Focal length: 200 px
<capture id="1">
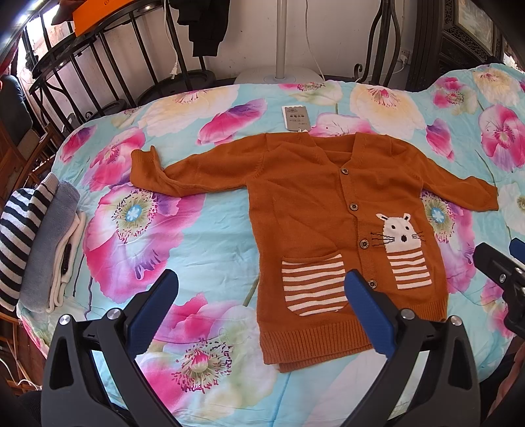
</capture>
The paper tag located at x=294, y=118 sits three hundred seventy-nine millimetres from the camera.
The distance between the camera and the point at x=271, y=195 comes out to two hundred eighty-nine millimetres.
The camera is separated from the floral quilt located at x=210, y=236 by two hundred seventy-three millimetres.
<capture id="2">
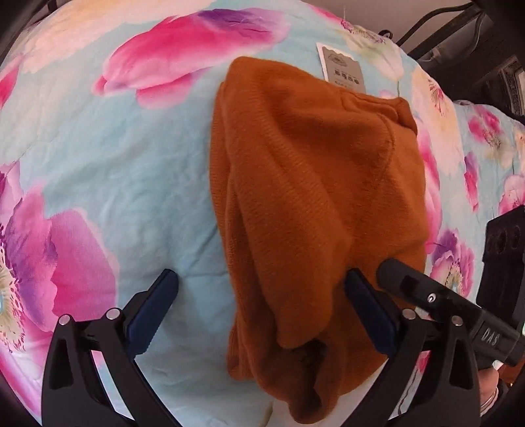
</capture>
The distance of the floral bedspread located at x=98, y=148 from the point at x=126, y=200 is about thirty-eight millimetres.
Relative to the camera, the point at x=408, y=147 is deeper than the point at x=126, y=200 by twenty-two millimetres.
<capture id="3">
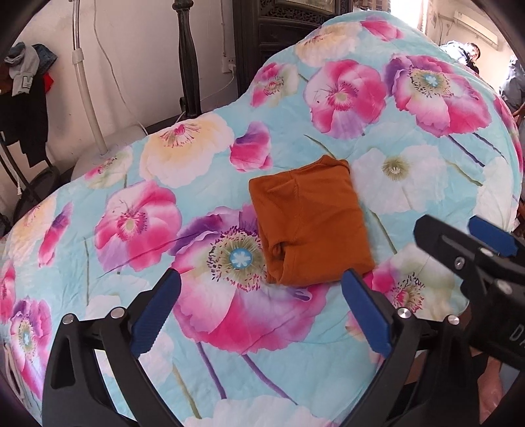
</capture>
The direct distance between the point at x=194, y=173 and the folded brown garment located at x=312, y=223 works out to two hundred fifty-five millimetres.
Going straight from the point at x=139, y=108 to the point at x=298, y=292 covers eight hundred ninety-six millimetres.
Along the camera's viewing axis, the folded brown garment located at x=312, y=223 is two hundred seventy-nine millimetres out.
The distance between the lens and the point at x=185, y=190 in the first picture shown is three hundred millimetres.
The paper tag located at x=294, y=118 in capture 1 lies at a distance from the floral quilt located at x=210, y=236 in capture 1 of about two hundred eighty-seven millimetres.
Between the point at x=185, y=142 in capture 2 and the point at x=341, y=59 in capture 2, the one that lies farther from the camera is the point at x=341, y=59 in capture 2.
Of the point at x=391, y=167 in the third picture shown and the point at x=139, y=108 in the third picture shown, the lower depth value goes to the point at x=391, y=167 in the third picture shown.
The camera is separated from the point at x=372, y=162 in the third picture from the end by three hundred five millimetres.
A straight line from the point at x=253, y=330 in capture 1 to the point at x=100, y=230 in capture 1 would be three hundred thirteen millimetres long.
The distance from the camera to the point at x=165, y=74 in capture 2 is ninety-six millimetres.
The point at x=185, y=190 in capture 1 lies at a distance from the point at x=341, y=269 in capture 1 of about two hundred fifty-one millimetres.
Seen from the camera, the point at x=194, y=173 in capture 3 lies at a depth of three hundred ninety-two millimetres.
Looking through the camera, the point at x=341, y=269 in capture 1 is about two hundred thirty-two millimetres away.
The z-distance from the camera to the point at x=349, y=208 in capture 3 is two hundred seventy-two millimetres.
